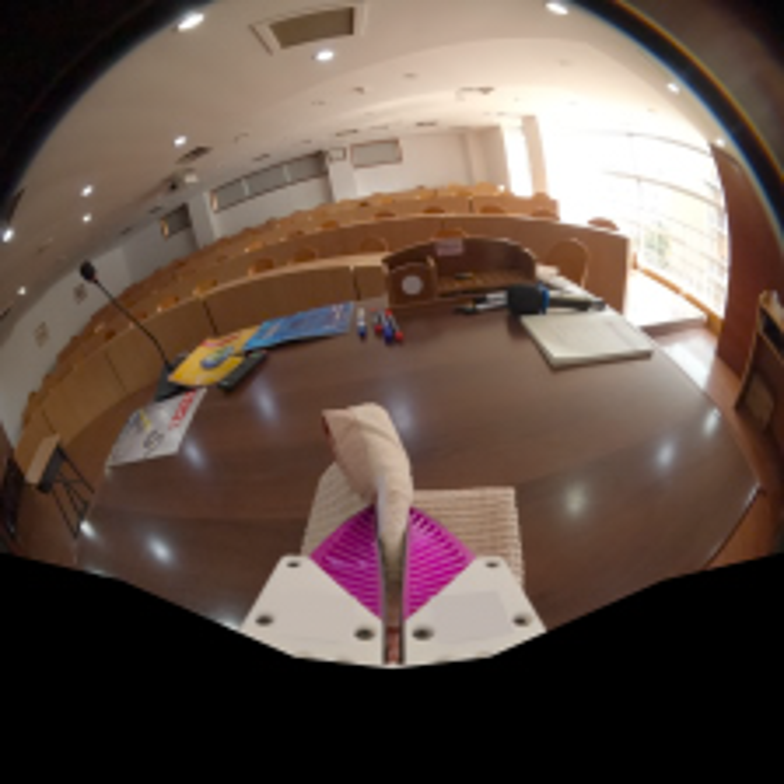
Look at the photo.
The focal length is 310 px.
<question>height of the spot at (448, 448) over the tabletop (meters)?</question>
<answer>0.000</answer>
